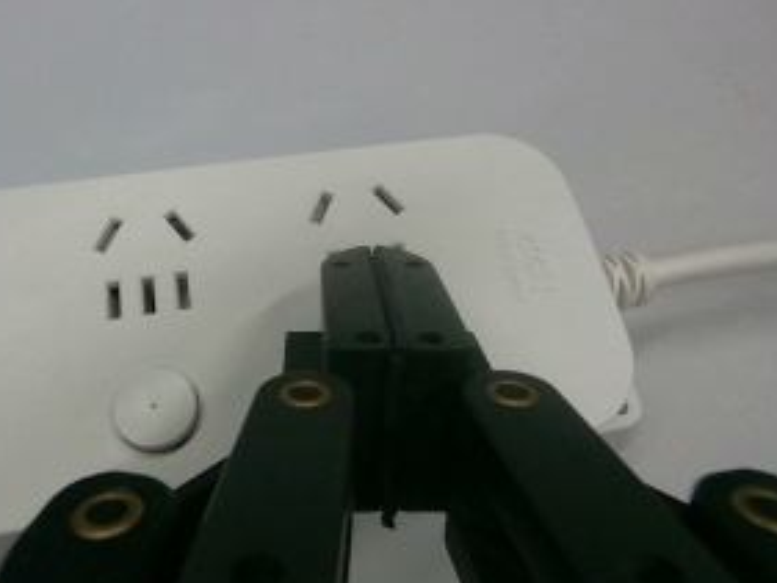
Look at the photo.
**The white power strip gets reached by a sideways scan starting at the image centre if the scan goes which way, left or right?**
left

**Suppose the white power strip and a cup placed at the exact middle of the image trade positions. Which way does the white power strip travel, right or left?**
right

